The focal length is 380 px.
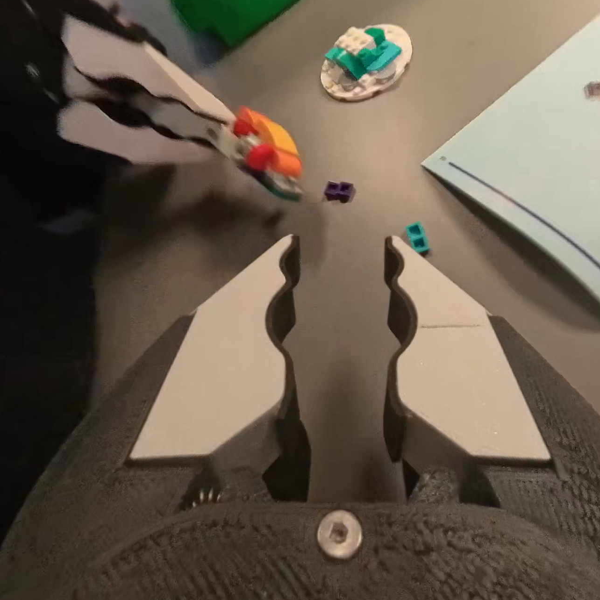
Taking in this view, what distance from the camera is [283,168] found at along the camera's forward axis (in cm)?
19.0

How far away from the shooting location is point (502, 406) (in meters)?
0.069

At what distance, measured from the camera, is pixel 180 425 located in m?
0.074

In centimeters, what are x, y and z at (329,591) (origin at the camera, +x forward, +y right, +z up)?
(4.8, 0.4, -3.5)

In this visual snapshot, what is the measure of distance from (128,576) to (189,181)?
269 mm

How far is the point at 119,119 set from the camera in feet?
0.765

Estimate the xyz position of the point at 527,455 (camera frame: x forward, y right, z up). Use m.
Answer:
(0.061, 0.039, -0.026)

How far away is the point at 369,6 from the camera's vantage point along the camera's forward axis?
262mm

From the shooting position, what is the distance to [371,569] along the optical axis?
4.9 centimetres

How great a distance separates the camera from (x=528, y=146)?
0.163m

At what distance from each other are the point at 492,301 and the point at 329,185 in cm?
11.3

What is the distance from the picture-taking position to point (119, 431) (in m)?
0.074

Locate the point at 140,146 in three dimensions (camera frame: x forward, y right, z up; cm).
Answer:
(23.3, -9.3, 9.3)

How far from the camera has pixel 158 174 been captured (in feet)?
1.002
